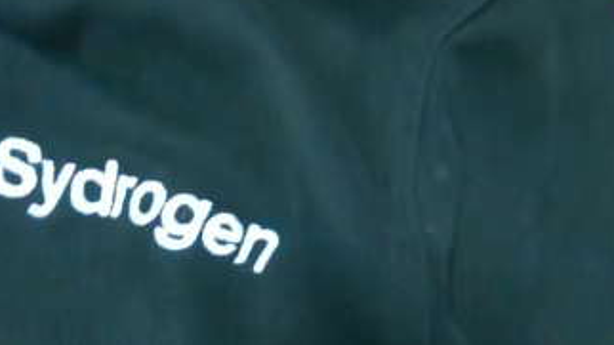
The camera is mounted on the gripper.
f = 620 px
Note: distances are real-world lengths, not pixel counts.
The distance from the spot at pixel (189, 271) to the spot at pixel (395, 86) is 2.4 in.
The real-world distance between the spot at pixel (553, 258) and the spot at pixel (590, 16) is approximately 2.5 in.
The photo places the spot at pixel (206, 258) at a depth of 5.2 in.
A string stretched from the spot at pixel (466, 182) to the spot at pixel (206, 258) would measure 2.4 in.
